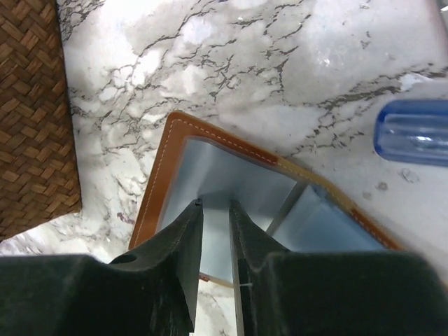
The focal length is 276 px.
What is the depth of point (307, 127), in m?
0.132
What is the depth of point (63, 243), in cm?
35.2
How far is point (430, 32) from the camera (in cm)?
9.7
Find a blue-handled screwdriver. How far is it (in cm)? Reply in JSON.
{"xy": [413, 132], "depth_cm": 9.4}
